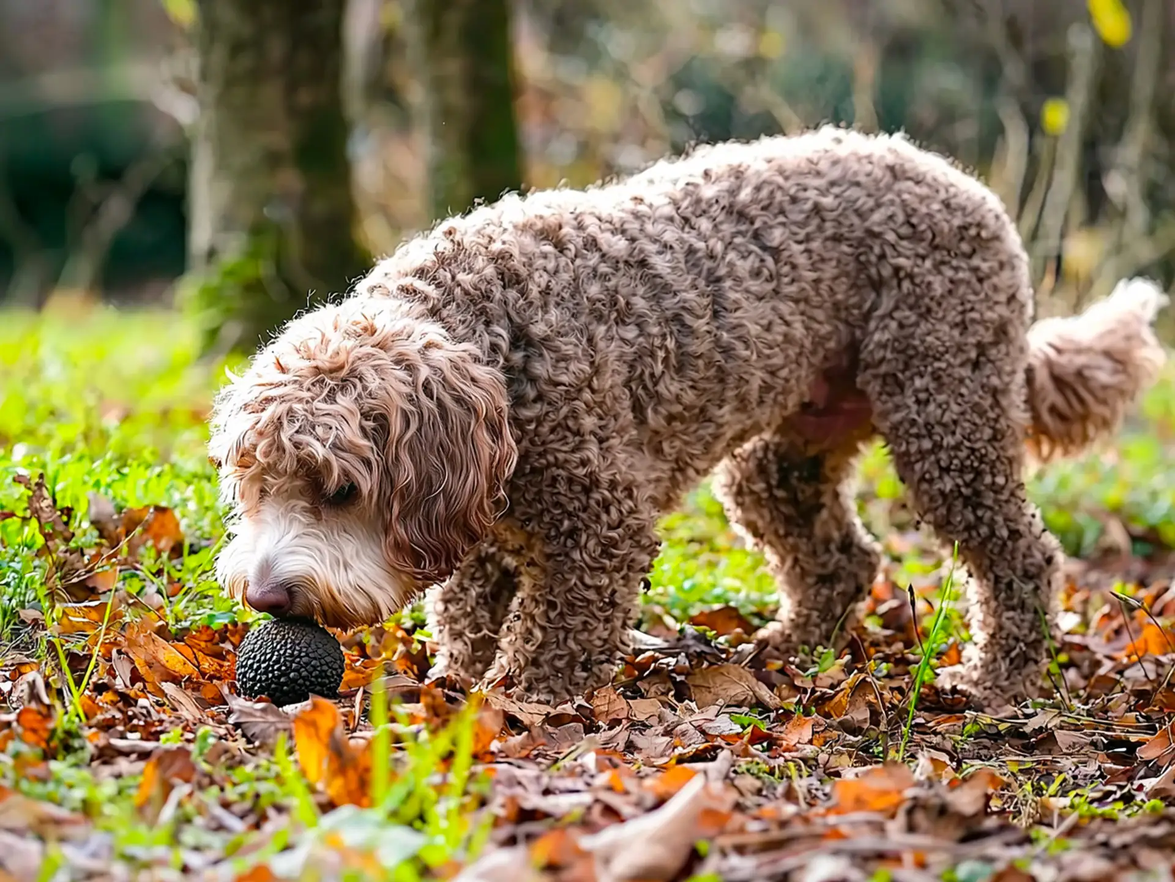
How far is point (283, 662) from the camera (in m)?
3.56
